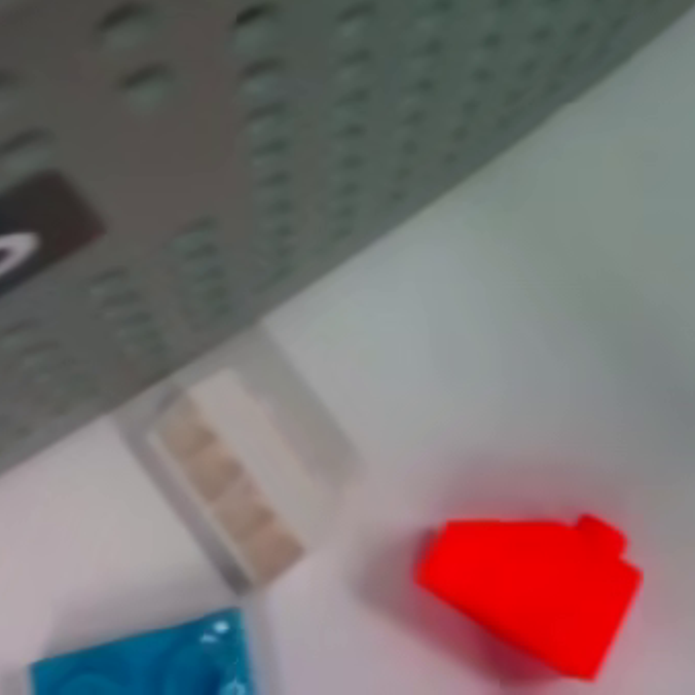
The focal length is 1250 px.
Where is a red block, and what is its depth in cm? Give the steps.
Location: (552, 587)
Opposite edges: (449, 523), (622, 619)
Size in the image = √((622 − 449)² + (619 − 523)²) = 198 px
Actual size ≈ 3.0 cm
Depth = focal length × actual size ÷ size in the image = 1250 × 3.0 ÷ 198 = 18.9 cm
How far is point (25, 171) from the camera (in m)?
0.096
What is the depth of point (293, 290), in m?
0.195
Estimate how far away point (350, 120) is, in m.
0.137
